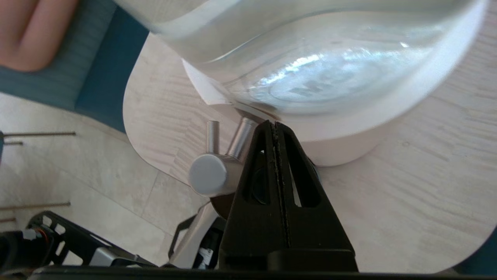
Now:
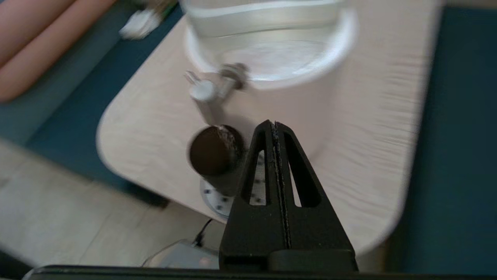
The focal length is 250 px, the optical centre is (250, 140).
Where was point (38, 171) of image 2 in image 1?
[95, 123]
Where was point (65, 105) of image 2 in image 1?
[96, 64]
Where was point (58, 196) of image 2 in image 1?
[117, 145]
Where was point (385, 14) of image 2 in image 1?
out of view
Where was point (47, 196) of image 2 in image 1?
[108, 146]
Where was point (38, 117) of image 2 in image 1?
[75, 80]
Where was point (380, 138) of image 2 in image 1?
[483, 117]
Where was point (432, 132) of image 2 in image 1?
out of view
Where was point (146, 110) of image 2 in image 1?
[166, 86]
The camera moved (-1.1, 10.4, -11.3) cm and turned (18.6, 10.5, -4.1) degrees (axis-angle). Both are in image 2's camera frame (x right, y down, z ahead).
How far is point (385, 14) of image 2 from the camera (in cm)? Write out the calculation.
In image 1: out of view, so can't triangulate
Depth by eye ≈ 61.5 cm
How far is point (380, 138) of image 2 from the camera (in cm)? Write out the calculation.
In image 1: (483, 117)
Lens distortion: small
Corrected for the turn = (483, 117) rotated by (-18.6, -10.5, 4.1) degrees = (413, 211)
Parallax in y = 211 - 138 = 73 px
Pixels from centre = 211 - 140 = 71 px
Depth = (focal length * move down - pixels from centre * move ahead) / parallax = (250 * 10.4 - 71 * (-11.3)) / 73 = (2600 - (-802.3)) / 73 = 3402.3 / 73 = 46.6 cm
